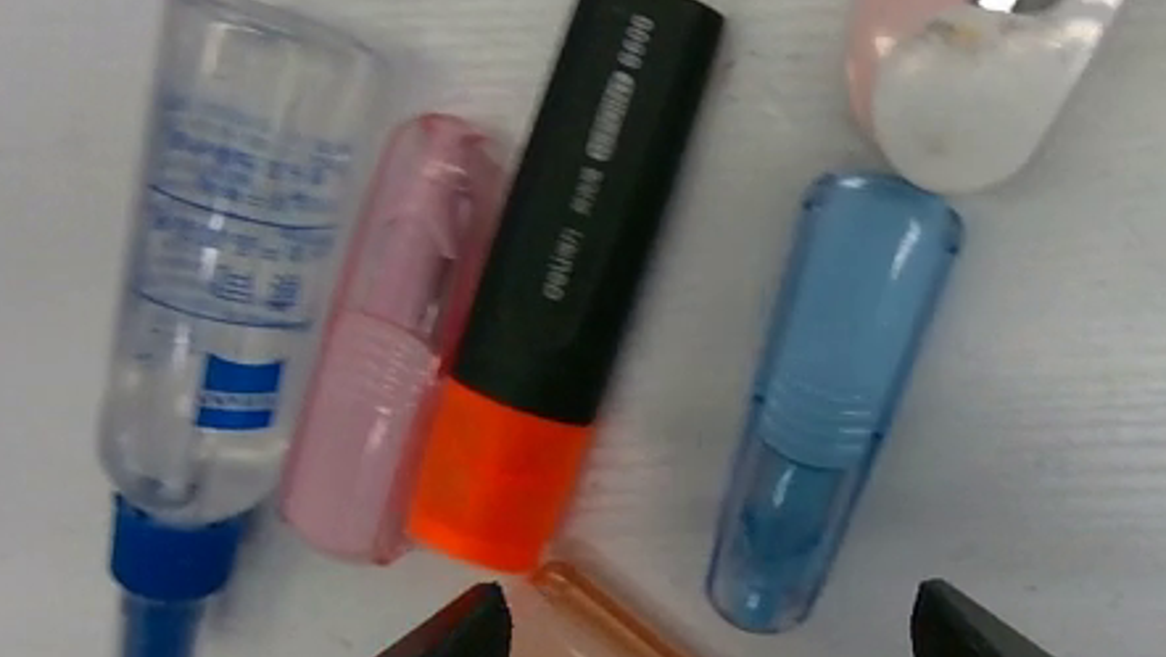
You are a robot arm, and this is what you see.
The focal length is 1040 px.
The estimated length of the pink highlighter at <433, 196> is 8 cm.
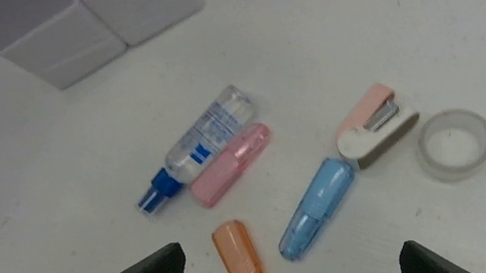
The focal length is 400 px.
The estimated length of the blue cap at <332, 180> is 9 cm.
